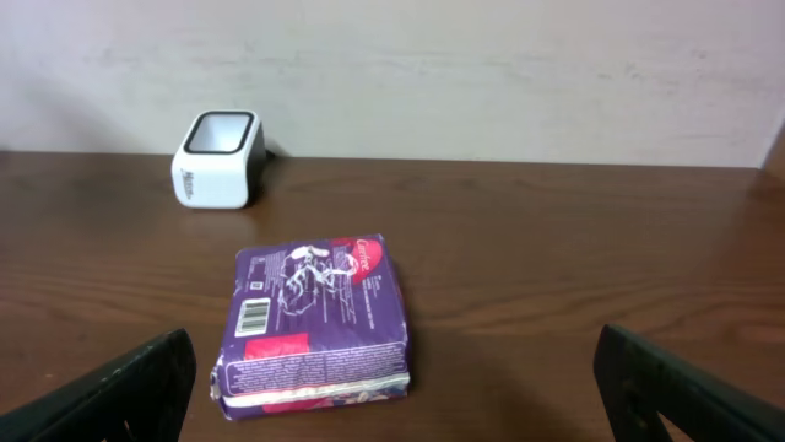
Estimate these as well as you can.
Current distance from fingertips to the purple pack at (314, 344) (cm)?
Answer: ~14.2 cm.
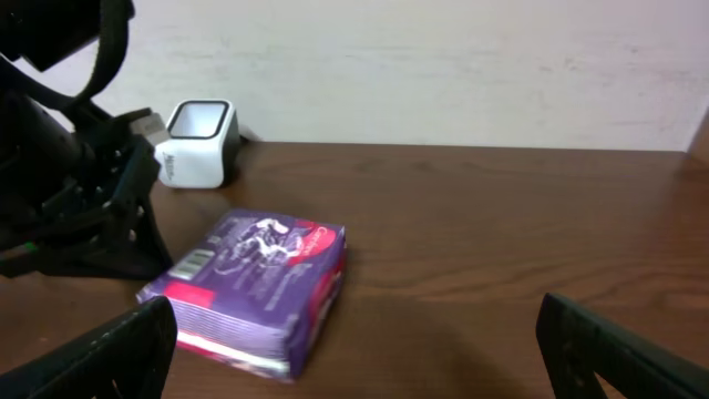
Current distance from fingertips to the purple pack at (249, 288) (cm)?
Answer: ~16.3 cm.
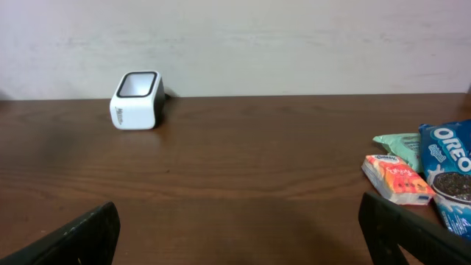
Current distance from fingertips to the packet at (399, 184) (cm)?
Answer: ~29.5 cm.
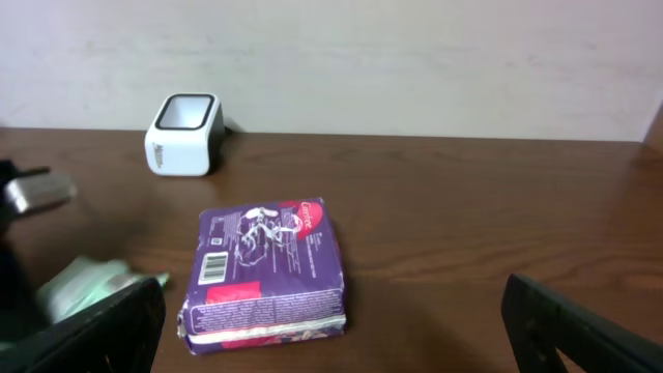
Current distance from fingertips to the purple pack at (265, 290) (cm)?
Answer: ~14.2 cm.
